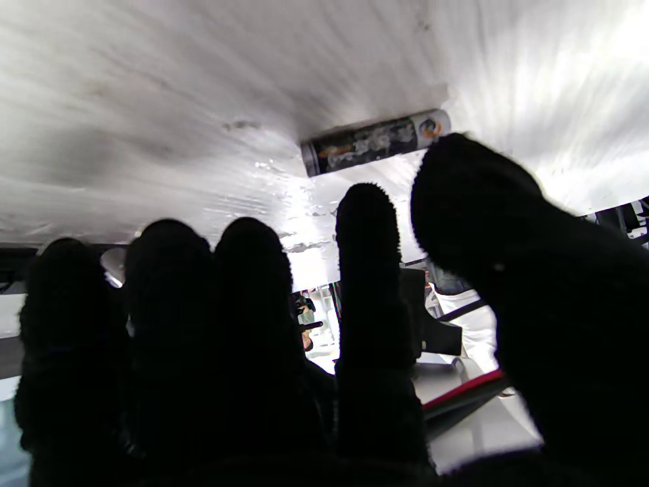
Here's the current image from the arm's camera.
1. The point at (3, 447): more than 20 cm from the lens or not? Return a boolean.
True
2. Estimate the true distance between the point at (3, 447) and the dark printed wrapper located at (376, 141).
~59.4 cm.
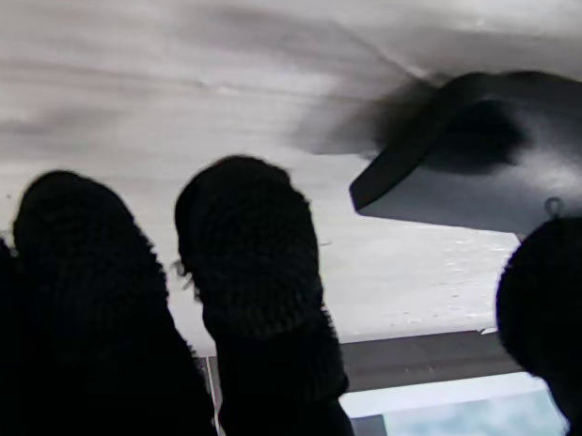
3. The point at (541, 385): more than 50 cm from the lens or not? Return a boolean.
True
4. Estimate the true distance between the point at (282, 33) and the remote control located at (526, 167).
~6.3 cm.
